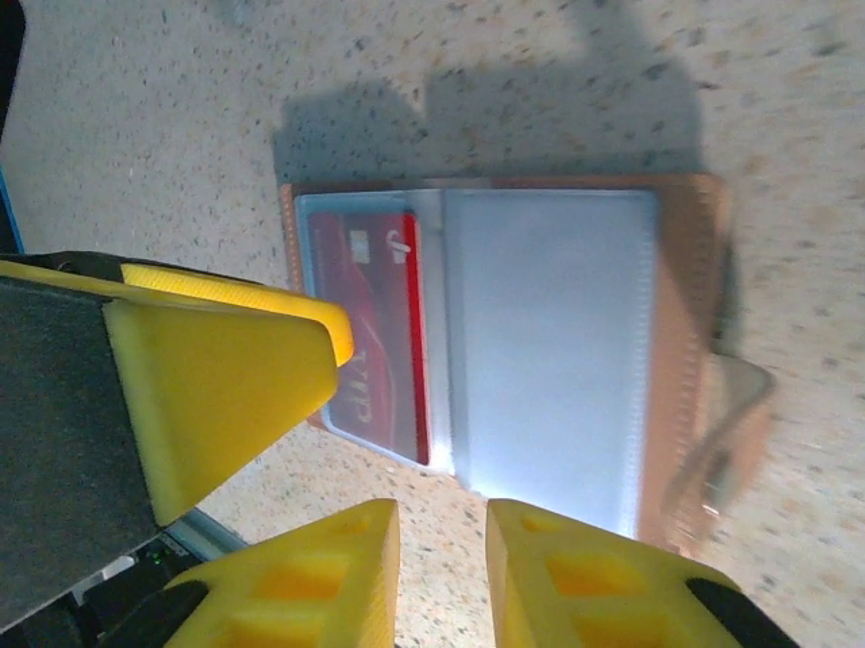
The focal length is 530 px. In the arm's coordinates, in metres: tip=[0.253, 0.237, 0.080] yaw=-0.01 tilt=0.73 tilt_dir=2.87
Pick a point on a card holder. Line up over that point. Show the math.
Card holder: pixel (541, 365)
Spot straight below the gripper: (595, 411)
Gap right in the picture: about -0.015 m
Gap up in the picture: about 0.009 m
Picture right, in the arm's axes = (cos(yaw), sin(yaw)) = (cos(-0.01), sin(-0.01)) = (1.000, -0.010)
Picture up, in the arm's axes = (-sin(yaw), cos(yaw)) = (0.010, 1.000)
Move = gap right * picture right + gap up * picture up = -0.015 * (1.000, -0.010) + 0.009 * (0.010, 1.000) = (-0.015, 0.009) m
Target = tip + move = (0.253, 0.237) + (-0.015, 0.009) = (0.238, 0.246) m
Distance to move = sqrt((-0.015)^2 + 0.009^2) = 0.017 m
Already lined up (within 0.02 m)? 0.017 < 0.02, so yes
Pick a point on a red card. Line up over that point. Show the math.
Red card: pixel (385, 311)
Spot straight below the gripper: (595, 411)
Gap right in the picture: about -0.073 m
Gap up in the picture: about 0.016 m
Picture right, in the arm's axes = (cos(yaw), sin(yaw)) = (cos(-0.01), sin(-0.01)) = (1.000, -0.010)
Picture up, in the arm's axes = (-sin(yaw), cos(yaw)) = (0.010, 1.000)
Move = gap right * picture right + gap up * picture up = -0.073 * (1.000, -0.010) + 0.016 * (0.010, 1.000) = (-0.073, 0.017) m
Target = tip + move = (0.253, 0.237) + (-0.073, 0.017) = (0.180, 0.254) m
Distance to move = sqrt((-0.073)^2 + 0.017^2) = 0.075 m
Already lined up (within 0.02 m)? 0.075 >= 0.02, so no
